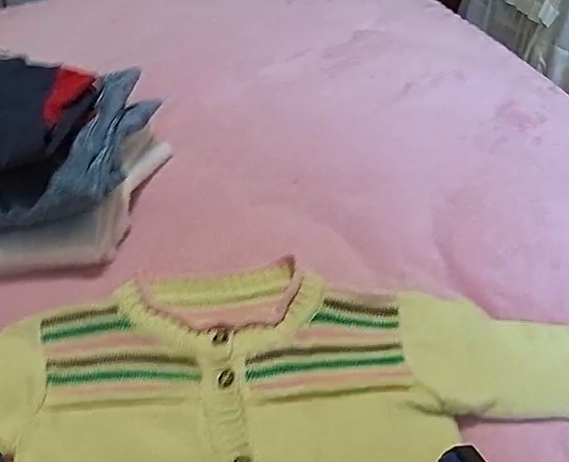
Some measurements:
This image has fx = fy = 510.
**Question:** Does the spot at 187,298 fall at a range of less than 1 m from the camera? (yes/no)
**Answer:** Yes

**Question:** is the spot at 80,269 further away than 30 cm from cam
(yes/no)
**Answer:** Yes

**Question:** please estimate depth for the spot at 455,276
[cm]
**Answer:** 48.7 cm

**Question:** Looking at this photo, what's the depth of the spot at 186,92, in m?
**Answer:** 0.773 m

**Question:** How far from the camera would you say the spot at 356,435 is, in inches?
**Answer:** 13.3 in

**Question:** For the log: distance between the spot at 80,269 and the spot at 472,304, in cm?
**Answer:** 37.5 cm

